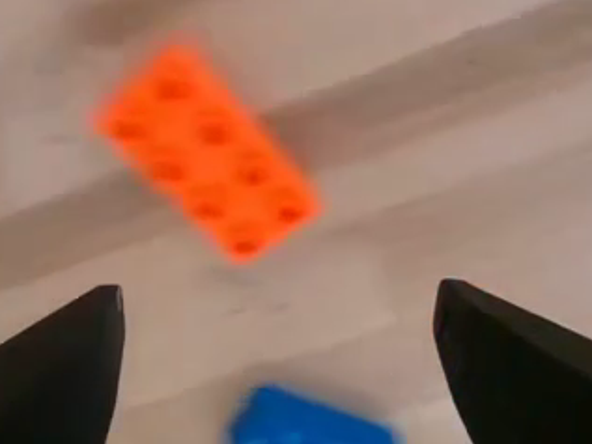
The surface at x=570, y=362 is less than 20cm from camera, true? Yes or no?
Yes.
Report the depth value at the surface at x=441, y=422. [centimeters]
Approximately 28.0cm.
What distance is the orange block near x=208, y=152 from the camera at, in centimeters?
Approximately 17.1cm.
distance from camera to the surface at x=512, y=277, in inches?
Approximately 9.5in.
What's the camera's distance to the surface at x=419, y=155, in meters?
Approximately 0.206m.
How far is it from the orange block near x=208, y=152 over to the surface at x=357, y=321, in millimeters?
Approximately 103mm.
